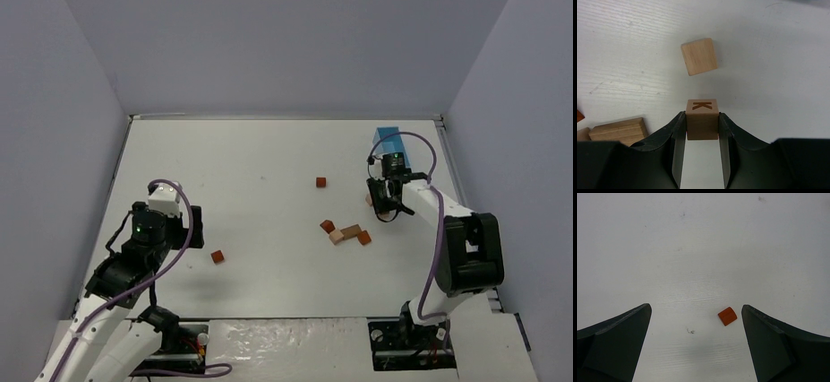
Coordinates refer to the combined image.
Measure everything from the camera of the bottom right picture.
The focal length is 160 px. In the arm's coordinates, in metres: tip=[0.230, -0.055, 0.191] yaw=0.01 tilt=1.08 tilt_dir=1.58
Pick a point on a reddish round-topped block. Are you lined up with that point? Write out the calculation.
Reddish round-topped block: at (727, 315)
Spot straight below the gripper: (699, 314)
Offset right in the picture ~ 0.056 m
Offset up in the picture ~ -0.003 m
Picture right, in the arm's axes = (cos(yaw), sin(yaw)) = (cos(0.01), sin(0.01)) = (1.000, 0.010)
Picture up, in the arm's axes = (-sin(yaw), cos(yaw)) = (-0.010, 1.000)
Move = offset right * picture right + offset up * picture up = 0.056 * (1.000, 0.010) + (-0.003) * (-0.010, 1.000) = (0.056, -0.002) m
Goal = tip + move = (0.230, -0.055) + (0.056, -0.002) = (0.286, -0.057) m
Length of the move = sqrt(0.056**2 + (-0.002)**2) = 0.056 m
Lined up (within 0.02 m)? 0.056 >= 0.02, so no
